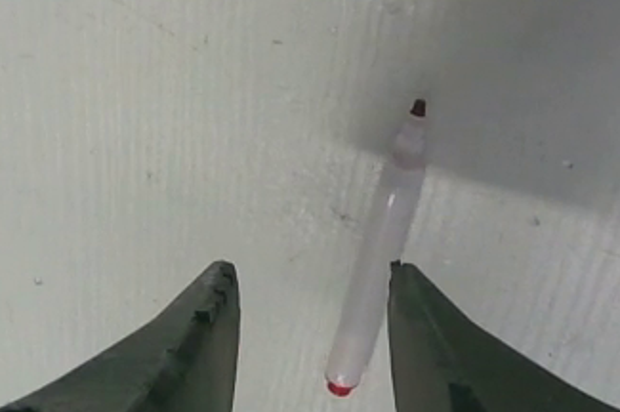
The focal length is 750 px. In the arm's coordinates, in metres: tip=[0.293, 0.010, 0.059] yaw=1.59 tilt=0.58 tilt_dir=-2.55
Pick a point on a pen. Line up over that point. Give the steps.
Pen: at (401, 180)
Where the gripper would land: (370, 200)
Offset right in the picture ~ 0.007 m
Offset up in the picture ~ 0.007 m
Picture right, in the arm's axes = (cos(yaw), sin(yaw)) = (cos(1.59), sin(1.59)) = (-0.019, 1.000)
Picture up, in the arm's axes = (-sin(yaw), cos(yaw)) = (-1.000, -0.019)
Move = offset right * picture right + offset up * picture up = 0.007 * (-0.019, 1.000) + 0.007 * (-1.000, -0.019) = (-0.007, 0.007) m
New position = tip + move = (0.293, 0.010) + (-0.007, 0.007) = (0.286, 0.017) m
Distance to move = sqrt((-0.007)**2 + 0.007**2) = 0.010 m
Already lined up (within 0.02 m)? 0.010 < 0.02, so yes
